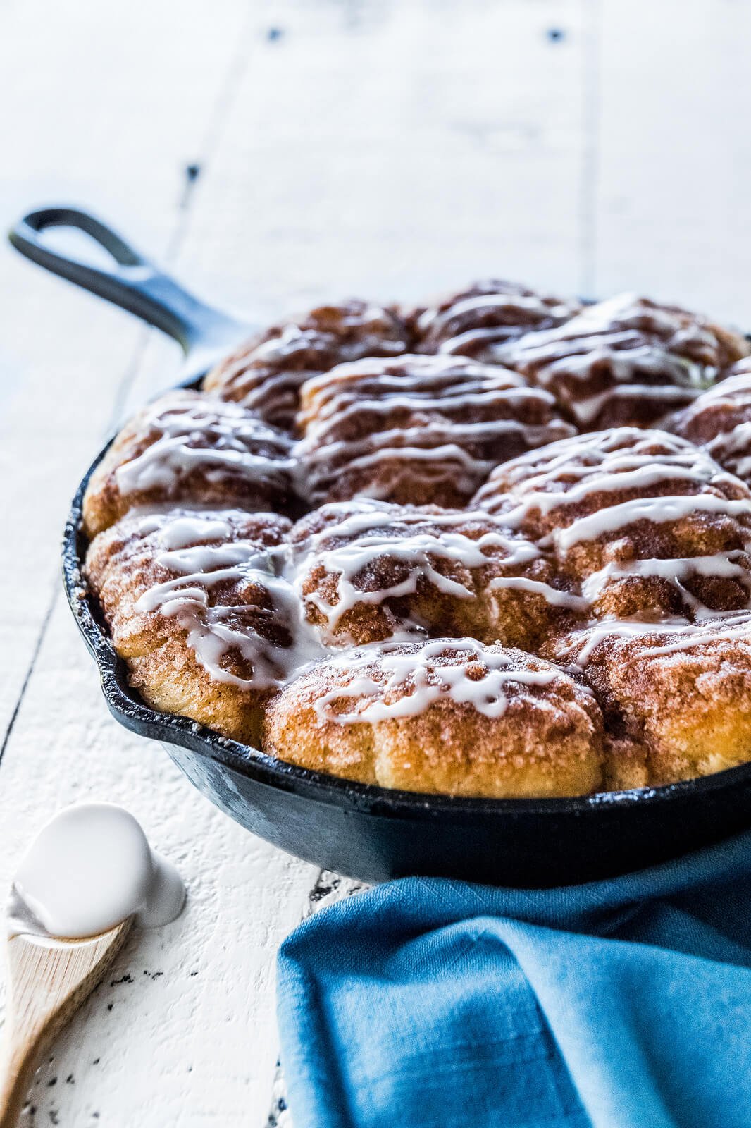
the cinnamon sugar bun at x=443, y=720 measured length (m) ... 0.08
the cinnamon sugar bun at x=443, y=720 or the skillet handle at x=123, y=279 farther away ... skillet handle
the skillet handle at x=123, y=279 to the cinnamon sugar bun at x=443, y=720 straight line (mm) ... 266
